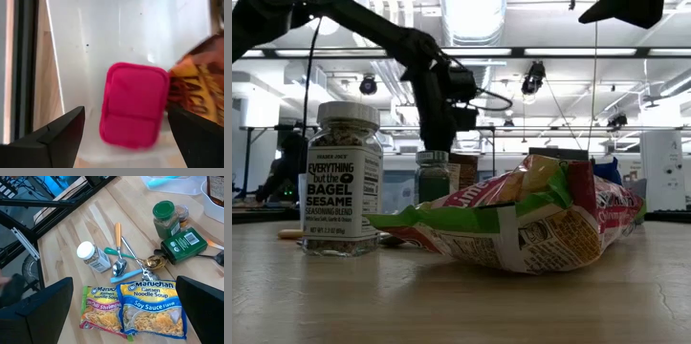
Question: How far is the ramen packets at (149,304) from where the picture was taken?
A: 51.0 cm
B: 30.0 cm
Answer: B: 30.0 cm

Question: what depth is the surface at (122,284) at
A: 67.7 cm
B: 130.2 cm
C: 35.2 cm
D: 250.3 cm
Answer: C: 35.2 cm

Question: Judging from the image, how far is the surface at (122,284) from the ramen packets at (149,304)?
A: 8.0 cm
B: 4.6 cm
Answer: A: 8.0 cm

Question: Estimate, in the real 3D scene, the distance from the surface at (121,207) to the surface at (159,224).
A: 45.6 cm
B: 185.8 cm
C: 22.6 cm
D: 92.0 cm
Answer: C: 22.6 cm

